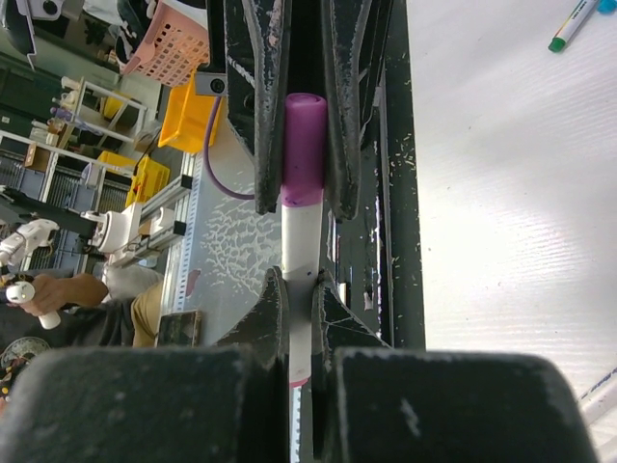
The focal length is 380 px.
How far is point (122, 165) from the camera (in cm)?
392.7
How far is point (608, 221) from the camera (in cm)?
25.1
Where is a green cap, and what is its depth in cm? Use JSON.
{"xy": [557, 43], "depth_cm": 29.7}
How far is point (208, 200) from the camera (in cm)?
74.2
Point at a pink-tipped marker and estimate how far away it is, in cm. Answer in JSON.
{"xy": [305, 108], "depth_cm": 9.3}
